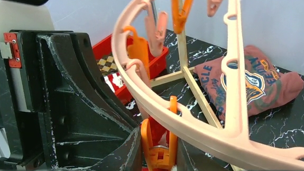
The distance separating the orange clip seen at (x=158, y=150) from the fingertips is 0.016 m.
